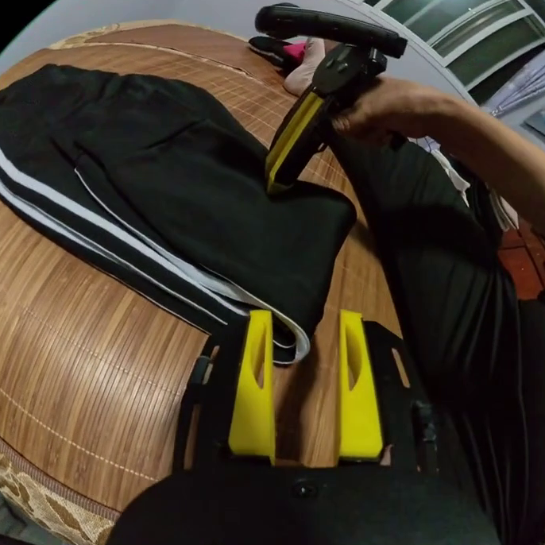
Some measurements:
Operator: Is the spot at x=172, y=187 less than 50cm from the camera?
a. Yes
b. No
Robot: a. Yes
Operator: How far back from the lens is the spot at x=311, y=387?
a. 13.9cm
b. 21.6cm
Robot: b. 21.6cm
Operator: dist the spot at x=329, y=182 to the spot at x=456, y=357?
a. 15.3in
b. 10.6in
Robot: a. 15.3in
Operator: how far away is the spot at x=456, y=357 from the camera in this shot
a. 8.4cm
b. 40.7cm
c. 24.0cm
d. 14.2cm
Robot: c. 24.0cm
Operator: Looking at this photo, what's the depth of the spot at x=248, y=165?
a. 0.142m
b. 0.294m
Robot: b. 0.294m
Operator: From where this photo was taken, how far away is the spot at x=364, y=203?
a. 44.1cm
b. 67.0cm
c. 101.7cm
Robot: a. 44.1cm
